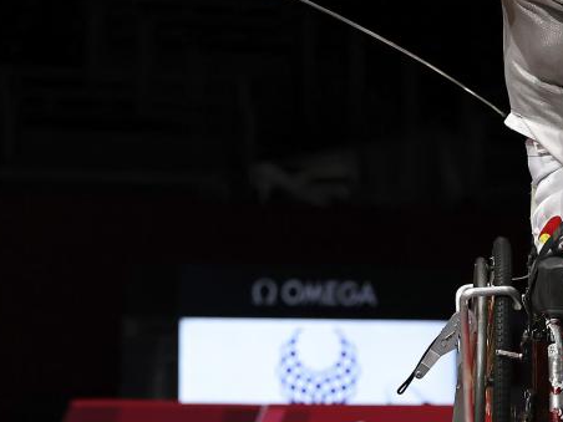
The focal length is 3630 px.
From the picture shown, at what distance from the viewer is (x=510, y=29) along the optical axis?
18.2 feet

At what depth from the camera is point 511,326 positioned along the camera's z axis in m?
4.89

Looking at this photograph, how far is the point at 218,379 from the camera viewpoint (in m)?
13.8

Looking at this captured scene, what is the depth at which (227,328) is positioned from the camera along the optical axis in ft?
45.5

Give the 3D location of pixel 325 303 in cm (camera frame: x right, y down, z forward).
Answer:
(17, 36, 1403)

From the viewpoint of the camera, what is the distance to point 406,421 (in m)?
9.06

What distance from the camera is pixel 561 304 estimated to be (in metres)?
5.02

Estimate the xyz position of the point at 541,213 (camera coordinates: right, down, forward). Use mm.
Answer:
(387, 3, 5432)

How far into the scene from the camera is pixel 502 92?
17623 mm

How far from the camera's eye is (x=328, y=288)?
14.1 m

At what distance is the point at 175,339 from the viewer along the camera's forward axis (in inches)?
548
